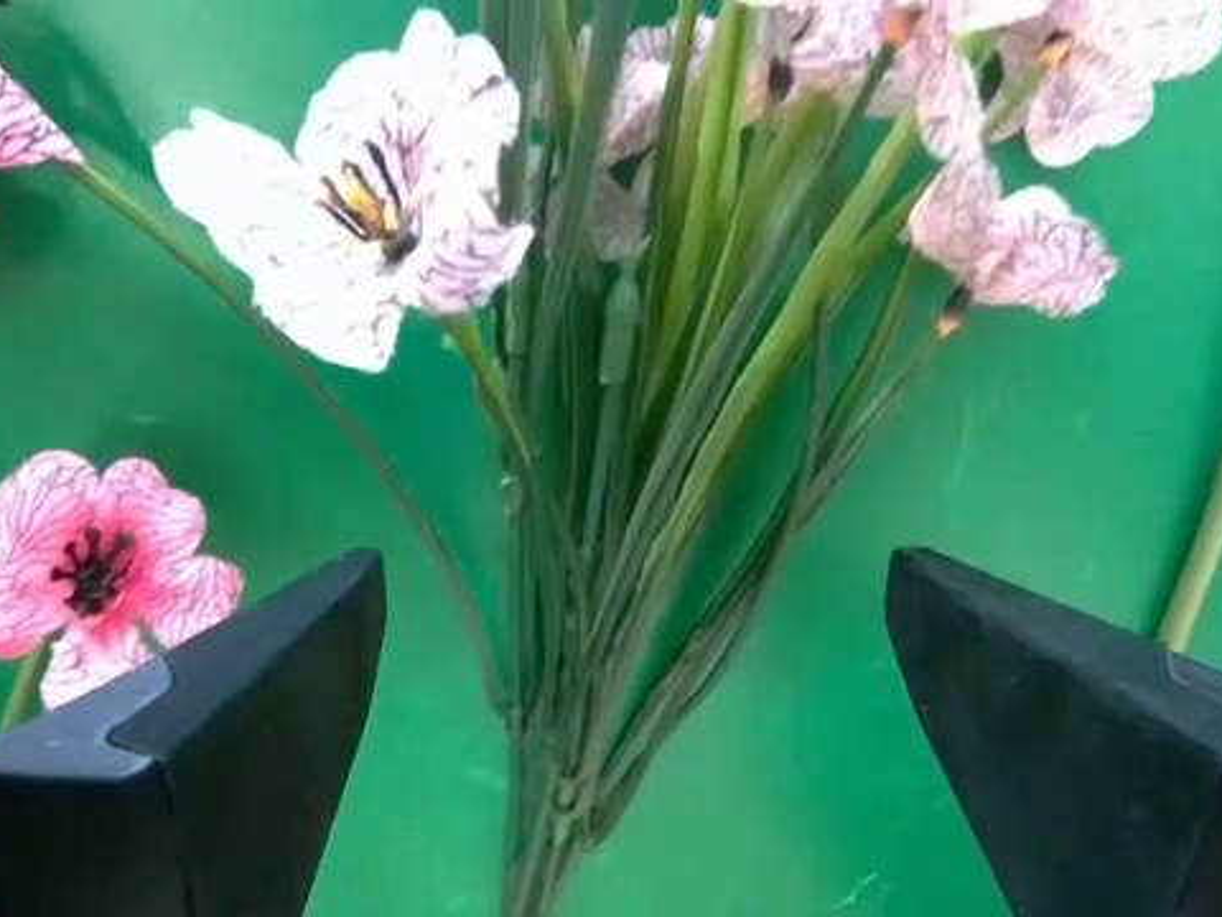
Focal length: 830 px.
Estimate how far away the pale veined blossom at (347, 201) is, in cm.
7.2
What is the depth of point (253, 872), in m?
0.070
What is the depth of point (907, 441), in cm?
14.0
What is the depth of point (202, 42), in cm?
12.0
